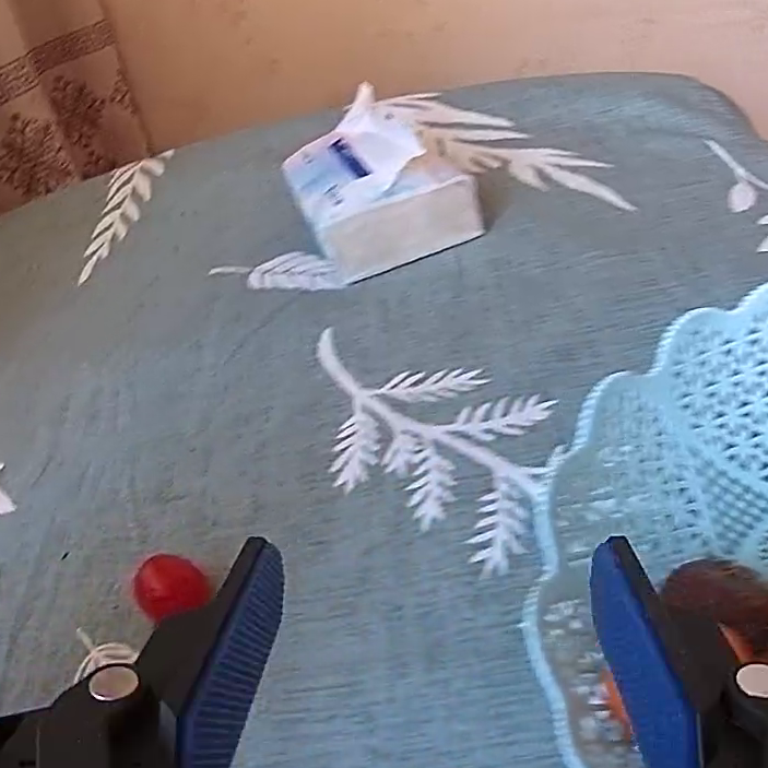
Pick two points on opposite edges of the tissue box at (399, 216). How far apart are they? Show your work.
Actual span ≈ 9.4 cm
Endpoints: (322, 249), (475, 185)
Span in pixels = √((475 − 322)² + (249 − 185)²) = 166 px
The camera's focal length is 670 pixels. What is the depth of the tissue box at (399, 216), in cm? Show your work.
Distance from the camera = focal length × actual span / span in pixels = 670 × 9.4 / 166 = 37.9 cm
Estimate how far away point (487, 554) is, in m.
0.236
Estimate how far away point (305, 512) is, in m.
0.267
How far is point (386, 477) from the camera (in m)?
0.272
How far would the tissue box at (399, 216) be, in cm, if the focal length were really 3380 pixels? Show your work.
Distance from the camera = focal length × actual span / span in pixels = 3380 × 9.4 / 166 = 191.4 cm
